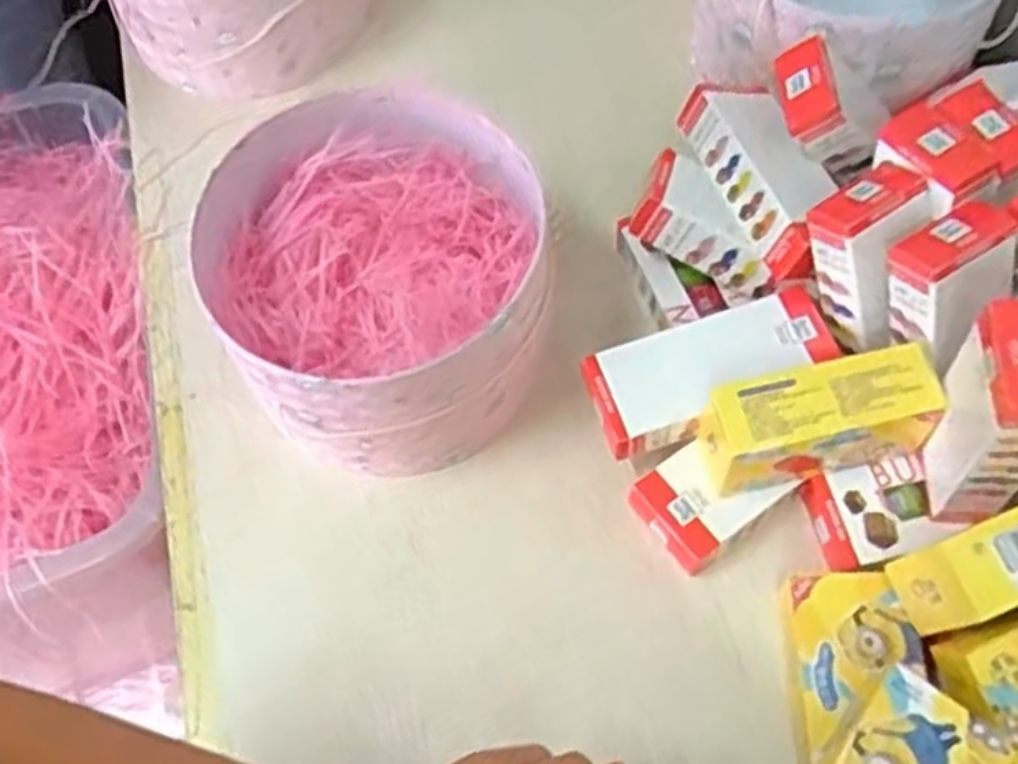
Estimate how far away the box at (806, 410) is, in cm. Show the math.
Edge pixels: (700, 446), (944, 391)
True size ≈ 15.2 cm
Size in pixels = sqrt((944 - 700)^2 + (446 - 391)^2) = 250 px
Focal length ≈ 1010 px
Depth = focal length * true size / size in pixels = 1010 * 15.2 / 250 = 61.4 cm
